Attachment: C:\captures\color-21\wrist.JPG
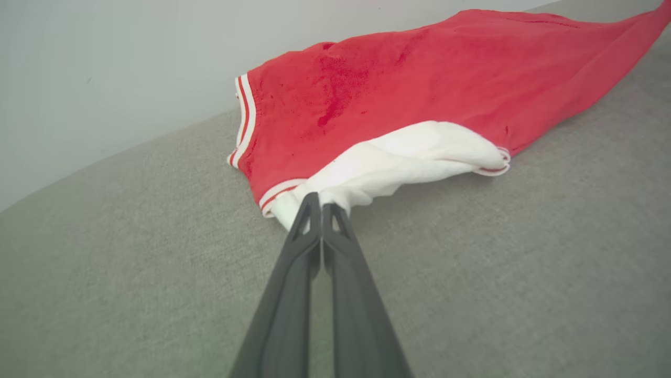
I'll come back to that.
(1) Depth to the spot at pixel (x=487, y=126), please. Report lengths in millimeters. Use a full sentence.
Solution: The distance from the camera to the spot at pixel (x=487, y=126) comes out to 207 mm.
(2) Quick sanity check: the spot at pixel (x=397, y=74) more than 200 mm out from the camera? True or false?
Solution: True.
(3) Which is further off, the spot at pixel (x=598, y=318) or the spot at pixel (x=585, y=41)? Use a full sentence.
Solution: For the spot at pixel (x=598, y=318) versus the spot at pixel (x=585, y=41), the deeper object is the spot at pixel (x=585, y=41).
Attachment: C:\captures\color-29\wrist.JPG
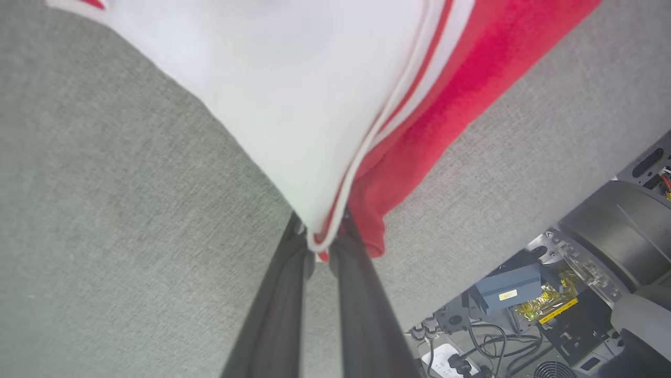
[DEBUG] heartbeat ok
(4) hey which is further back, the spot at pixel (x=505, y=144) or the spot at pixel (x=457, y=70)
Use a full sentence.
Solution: Of the spot at pixel (x=505, y=144) and the spot at pixel (x=457, y=70), the one farther from the camera is the spot at pixel (x=505, y=144).
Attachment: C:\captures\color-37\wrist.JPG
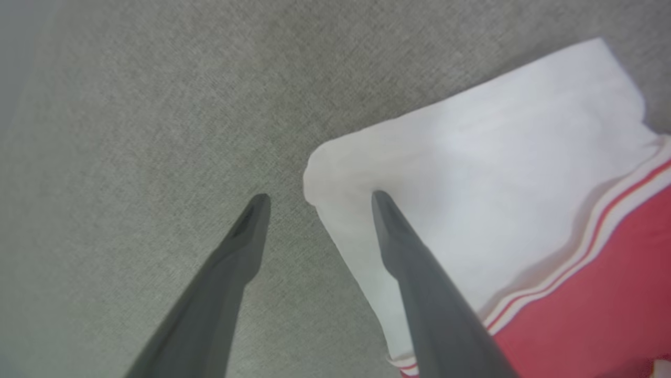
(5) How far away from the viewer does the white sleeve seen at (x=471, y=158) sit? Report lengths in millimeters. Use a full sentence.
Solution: The estimated depth of the white sleeve seen at (x=471, y=158) from the camera is 115 mm.
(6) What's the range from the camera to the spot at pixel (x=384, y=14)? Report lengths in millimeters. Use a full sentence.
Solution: In this image, the depth of the spot at pixel (x=384, y=14) is roughly 106 mm.
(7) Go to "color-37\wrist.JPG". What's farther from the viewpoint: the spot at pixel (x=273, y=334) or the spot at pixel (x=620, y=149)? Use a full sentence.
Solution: Ranking the spot at pixel (x=273, y=334) and the spot at pixel (x=620, y=149) by depth, the farther comes out as the spot at pixel (x=273, y=334).
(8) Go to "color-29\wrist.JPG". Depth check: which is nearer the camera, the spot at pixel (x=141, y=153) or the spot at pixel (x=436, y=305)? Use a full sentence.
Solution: From the camera's viewpoint, the closer of the spot at pixel (x=141, y=153) and the spot at pixel (x=436, y=305) is the spot at pixel (x=141, y=153).
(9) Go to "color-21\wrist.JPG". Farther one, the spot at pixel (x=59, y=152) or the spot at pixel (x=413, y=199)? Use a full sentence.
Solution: For the spot at pixel (x=59, y=152) versus the spot at pixel (x=413, y=199), the deeper object is the spot at pixel (x=59, y=152).
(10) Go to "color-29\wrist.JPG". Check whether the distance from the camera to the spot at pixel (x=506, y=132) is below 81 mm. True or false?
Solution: False.
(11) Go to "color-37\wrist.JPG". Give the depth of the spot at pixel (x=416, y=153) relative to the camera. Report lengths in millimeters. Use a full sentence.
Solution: In camera coordinates, the spot at pixel (x=416, y=153) has a depth of 118 mm.
